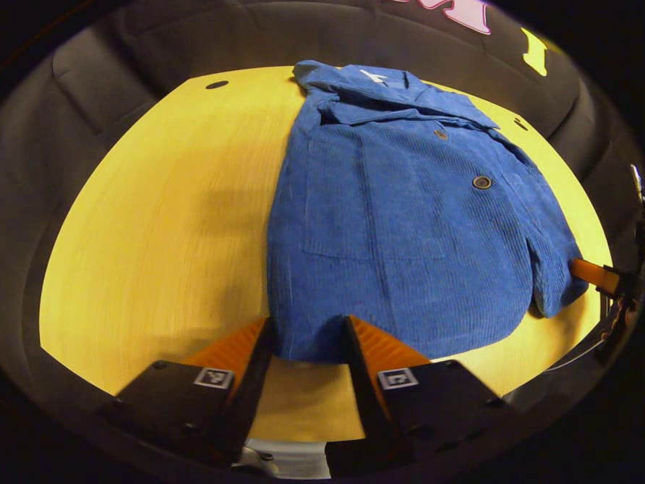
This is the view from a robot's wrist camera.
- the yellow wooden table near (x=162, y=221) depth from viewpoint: 190 millimetres
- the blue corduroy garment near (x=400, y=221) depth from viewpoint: 184 millimetres
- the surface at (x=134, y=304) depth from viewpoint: 146 millimetres
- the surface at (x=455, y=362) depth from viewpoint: 75 millimetres
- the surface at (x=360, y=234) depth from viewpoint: 178 millimetres
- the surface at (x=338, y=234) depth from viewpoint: 178 millimetres
